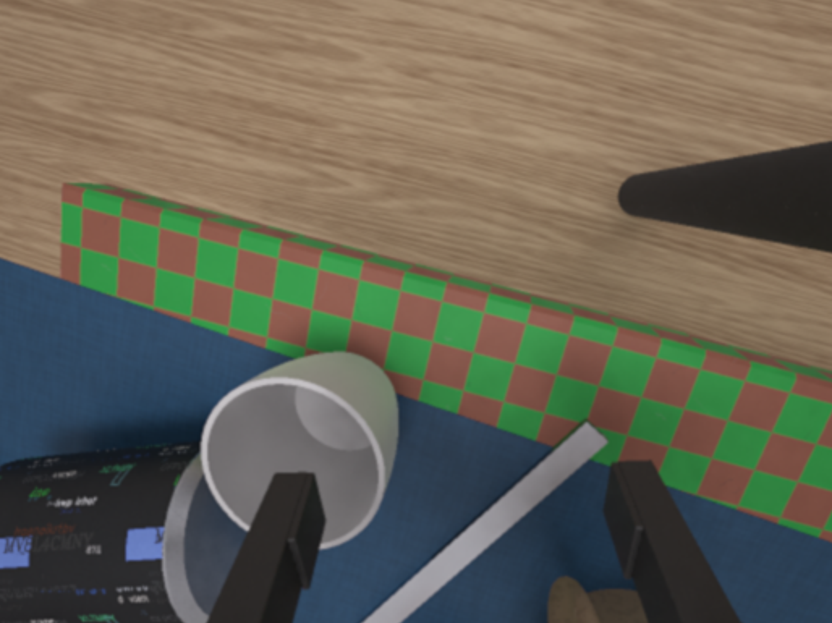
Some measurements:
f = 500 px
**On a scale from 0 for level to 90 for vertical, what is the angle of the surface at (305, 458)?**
About 77°

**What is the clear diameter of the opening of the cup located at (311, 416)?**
About 62 mm

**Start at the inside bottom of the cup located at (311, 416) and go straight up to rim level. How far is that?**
About 54 mm

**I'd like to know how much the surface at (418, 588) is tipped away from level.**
About 1°

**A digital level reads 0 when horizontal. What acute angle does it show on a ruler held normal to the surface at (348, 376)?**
About 6°

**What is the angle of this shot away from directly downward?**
About 17°

